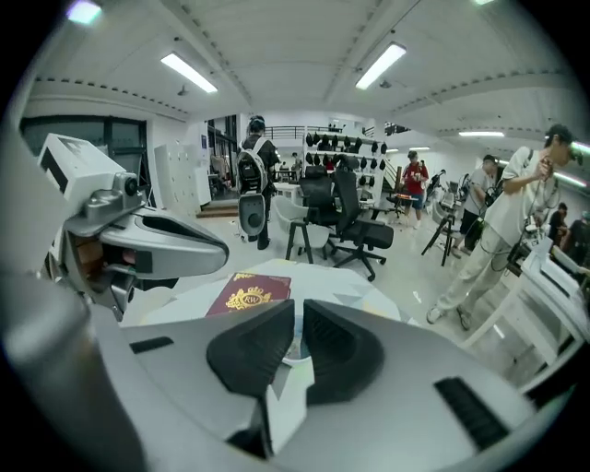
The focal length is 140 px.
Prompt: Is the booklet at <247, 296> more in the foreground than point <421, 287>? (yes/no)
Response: yes

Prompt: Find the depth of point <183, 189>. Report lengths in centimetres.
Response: 265.5 cm

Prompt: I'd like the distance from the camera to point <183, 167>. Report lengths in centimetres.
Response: 255.5 cm

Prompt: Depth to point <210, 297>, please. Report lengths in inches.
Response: 10.8 in

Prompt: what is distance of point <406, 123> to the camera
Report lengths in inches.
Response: 109.6 in

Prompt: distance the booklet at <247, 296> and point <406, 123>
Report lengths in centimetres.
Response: 522.7 cm

